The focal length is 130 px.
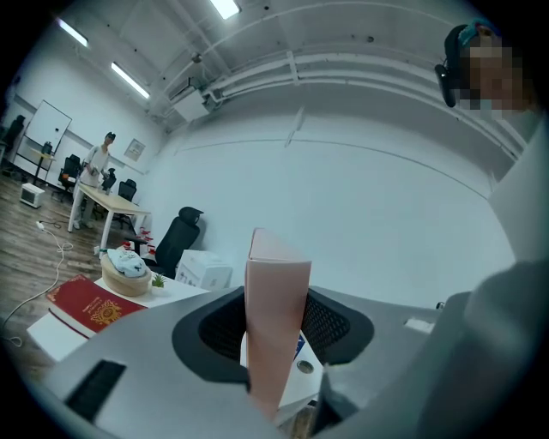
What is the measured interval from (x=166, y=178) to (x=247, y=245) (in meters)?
2.499

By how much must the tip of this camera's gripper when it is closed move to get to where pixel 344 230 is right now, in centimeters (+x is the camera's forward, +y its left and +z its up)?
(70.6, -46.8, -1.6)

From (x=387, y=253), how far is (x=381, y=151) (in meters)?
0.829

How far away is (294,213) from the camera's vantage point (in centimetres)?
97.8

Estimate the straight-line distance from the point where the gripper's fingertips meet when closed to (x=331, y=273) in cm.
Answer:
80.7

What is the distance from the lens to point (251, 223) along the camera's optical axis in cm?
109.1

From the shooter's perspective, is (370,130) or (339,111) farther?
(339,111)

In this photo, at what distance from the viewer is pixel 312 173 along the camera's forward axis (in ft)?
3.332

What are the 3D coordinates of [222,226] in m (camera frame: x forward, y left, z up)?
(1.202, 0.494, -0.065)

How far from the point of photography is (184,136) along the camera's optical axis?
2542 mm

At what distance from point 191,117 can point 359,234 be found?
11.826 ft

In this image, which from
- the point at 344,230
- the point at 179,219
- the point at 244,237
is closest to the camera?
the point at 344,230

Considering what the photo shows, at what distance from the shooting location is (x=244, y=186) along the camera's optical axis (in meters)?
1.243

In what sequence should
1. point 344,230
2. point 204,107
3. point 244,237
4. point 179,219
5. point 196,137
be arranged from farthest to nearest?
point 196,137 > point 204,107 > point 179,219 > point 244,237 > point 344,230

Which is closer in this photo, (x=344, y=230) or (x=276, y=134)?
(x=344, y=230)

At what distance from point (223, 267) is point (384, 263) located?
113.5 cm

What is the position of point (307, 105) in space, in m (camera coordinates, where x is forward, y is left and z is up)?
(1.345, -0.436, 1.490)

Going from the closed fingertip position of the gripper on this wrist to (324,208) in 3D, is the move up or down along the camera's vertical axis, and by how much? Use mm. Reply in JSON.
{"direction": "up", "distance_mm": 135}

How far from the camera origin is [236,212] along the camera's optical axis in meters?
1.188

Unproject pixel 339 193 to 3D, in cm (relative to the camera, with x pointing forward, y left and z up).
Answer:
(89.5, -48.3, 19.8)

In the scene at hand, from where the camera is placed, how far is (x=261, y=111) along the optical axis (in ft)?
5.416

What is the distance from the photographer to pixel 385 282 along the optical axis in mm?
625

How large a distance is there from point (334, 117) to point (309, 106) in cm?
42.5

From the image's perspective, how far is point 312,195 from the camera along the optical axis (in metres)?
0.966

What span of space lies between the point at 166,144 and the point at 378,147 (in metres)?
5.239

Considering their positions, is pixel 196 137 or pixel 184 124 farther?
pixel 184 124

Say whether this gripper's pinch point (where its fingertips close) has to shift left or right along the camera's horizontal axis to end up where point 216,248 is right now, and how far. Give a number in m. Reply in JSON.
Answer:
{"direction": "left", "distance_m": 0.551}
